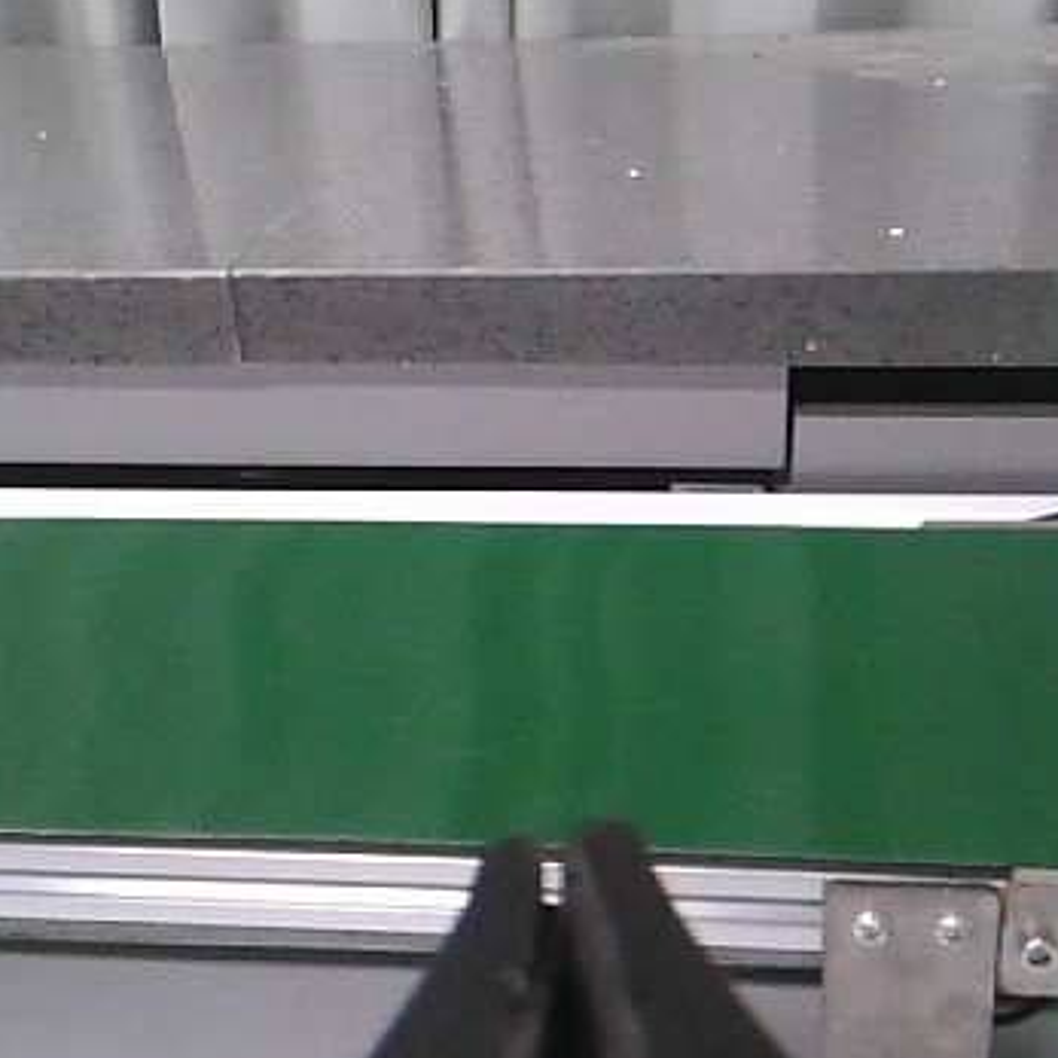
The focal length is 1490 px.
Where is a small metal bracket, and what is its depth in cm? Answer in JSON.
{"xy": [907, 943], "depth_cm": 29.3}
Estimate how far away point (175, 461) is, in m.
0.634
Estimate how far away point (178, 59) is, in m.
1.014
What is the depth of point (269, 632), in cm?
39.1
